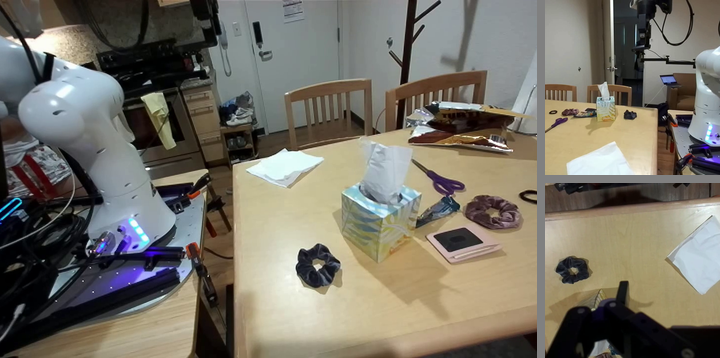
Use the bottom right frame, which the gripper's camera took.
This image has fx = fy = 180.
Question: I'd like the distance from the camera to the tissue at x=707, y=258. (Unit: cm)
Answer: The camera is 62.2 cm from the tissue at x=707, y=258.

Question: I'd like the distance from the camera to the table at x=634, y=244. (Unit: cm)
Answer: The camera is 59.3 cm from the table at x=634, y=244.

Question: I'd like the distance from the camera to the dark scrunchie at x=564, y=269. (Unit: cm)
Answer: The camera is 58.8 cm from the dark scrunchie at x=564, y=269.

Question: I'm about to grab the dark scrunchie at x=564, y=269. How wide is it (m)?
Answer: Roughly 0.100 m.

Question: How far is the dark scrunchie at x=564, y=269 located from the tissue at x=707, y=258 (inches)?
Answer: It comes to 19.1 in.

